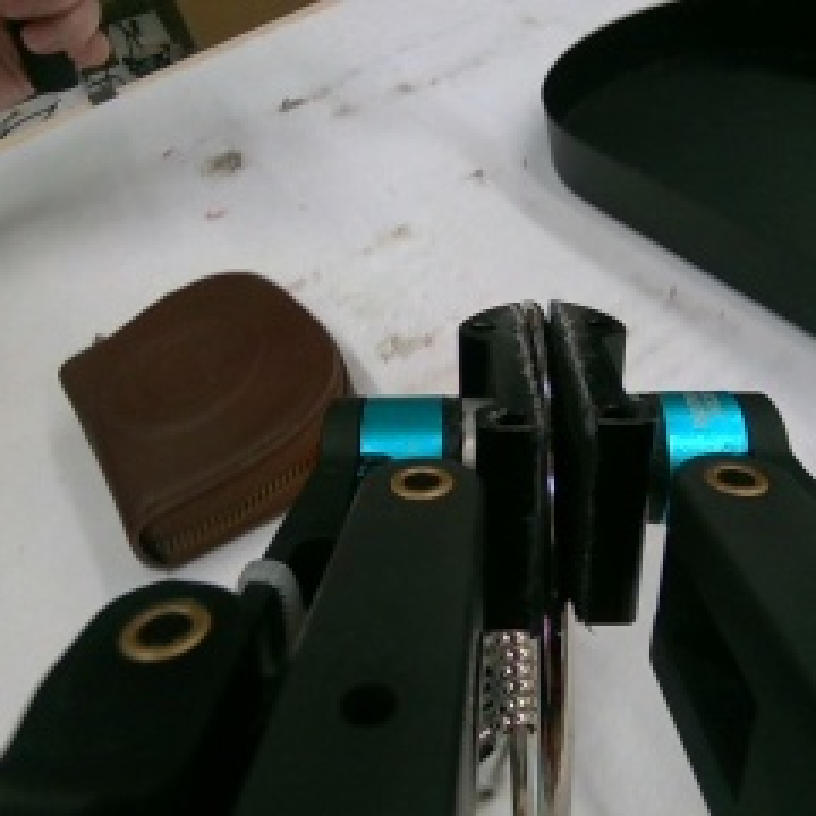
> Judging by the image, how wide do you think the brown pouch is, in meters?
0.08 meters
